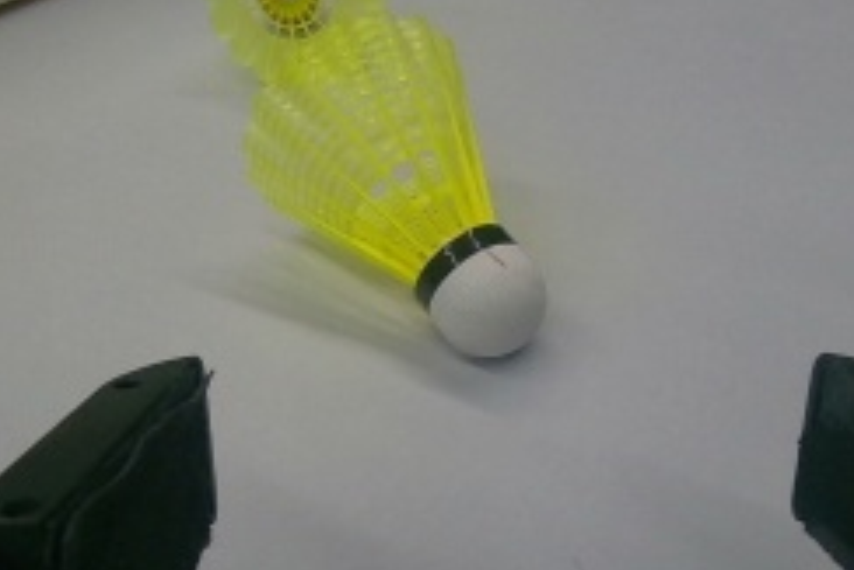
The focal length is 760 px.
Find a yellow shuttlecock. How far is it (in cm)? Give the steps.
Location: (362, 141)
Edge pixels: (321, 35), (437, 331)
Size in pixels = sqrt((437 - 321)^2 + (331 - 35)^2) = 318 px
Real size ≈ 7.4 cm
Distance = focal length * real size / size in pixels = 760 * 7.4 / 318 = 17.7 cm
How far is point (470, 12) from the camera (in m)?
0.339
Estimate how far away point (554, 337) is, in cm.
18.4
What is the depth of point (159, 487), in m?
0.078
